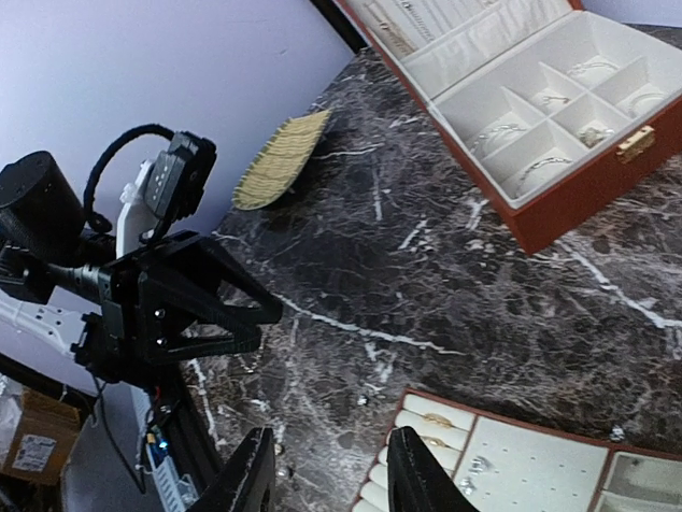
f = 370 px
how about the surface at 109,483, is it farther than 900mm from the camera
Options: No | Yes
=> No
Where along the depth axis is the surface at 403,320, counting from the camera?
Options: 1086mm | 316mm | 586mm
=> 316mm
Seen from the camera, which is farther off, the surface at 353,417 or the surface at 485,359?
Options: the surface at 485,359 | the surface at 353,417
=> the surface at 353,417
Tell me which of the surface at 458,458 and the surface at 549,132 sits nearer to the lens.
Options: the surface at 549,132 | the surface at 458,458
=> the surface at 458,458
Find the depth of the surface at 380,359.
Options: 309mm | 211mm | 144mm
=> 309mm
